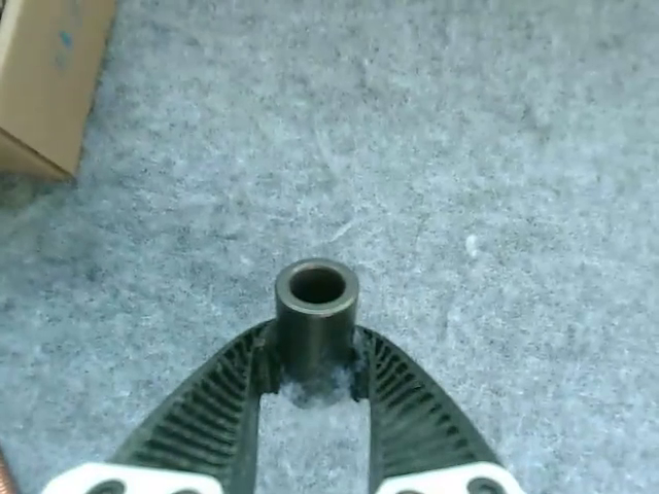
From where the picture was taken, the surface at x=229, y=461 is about 8 cm away.
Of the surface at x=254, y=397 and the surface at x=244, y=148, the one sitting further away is the surface at x=244, y=148.
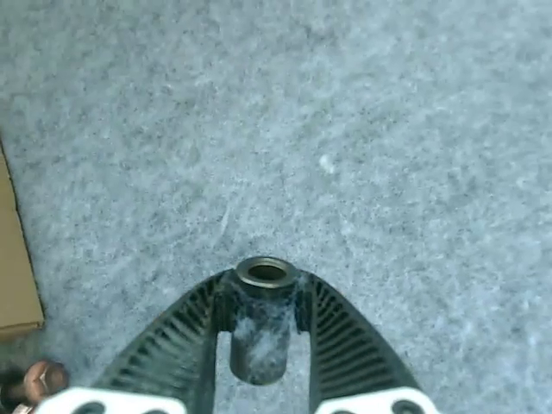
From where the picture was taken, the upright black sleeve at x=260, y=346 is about 11 cm away.
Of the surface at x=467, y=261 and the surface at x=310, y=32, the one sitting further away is the surface at x=310, y=32.
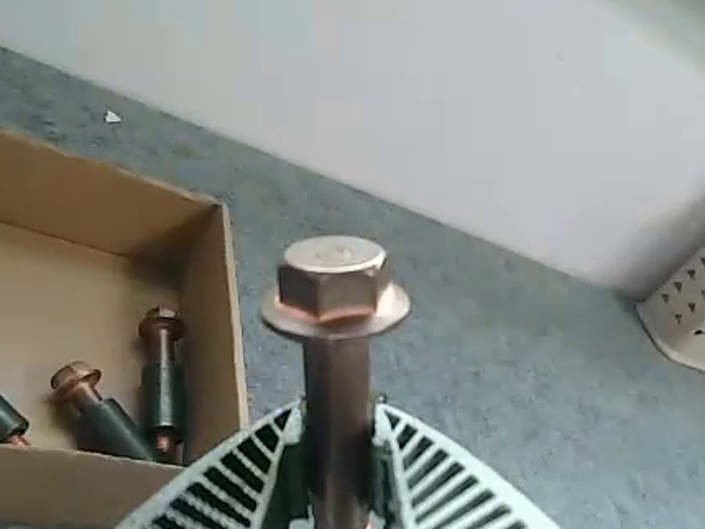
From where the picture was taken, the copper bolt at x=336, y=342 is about 10 cm away.
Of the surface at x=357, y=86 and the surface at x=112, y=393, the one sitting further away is the surface at x=357, y=86.
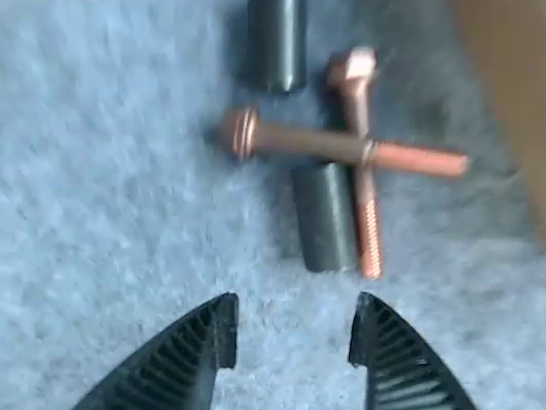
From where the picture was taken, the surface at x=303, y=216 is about 15 cm away.
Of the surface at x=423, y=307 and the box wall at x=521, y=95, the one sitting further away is the surface at x=423, y=307.
